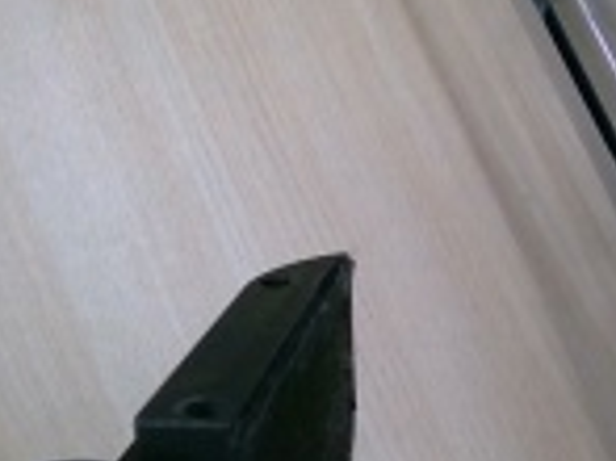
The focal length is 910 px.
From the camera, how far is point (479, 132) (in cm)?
18.3

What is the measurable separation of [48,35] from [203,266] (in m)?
0.061

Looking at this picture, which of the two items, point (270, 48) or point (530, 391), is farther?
point (270, 48)

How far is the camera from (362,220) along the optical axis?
0.187 meters

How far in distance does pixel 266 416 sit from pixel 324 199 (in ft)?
0.385

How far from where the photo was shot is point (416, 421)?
0.179 m

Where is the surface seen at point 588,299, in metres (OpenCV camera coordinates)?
(0.055, 0.014, 0.173)

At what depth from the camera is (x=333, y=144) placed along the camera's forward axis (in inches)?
7.52

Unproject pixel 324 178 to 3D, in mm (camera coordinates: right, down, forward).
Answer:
(4, -11, 190)

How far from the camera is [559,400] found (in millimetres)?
172

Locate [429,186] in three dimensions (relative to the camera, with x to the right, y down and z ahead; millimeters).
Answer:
(25, -9, 185)

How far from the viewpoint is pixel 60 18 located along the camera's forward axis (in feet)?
0.690

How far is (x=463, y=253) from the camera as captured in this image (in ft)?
0.593

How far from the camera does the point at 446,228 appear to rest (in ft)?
0.599

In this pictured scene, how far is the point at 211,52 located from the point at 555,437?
106 mm

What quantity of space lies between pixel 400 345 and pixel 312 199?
35mm

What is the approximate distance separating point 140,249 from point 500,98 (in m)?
0.080

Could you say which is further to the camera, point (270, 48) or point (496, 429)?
point (270, 48)

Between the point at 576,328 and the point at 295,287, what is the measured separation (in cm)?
9.6

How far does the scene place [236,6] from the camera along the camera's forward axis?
7.90 inches
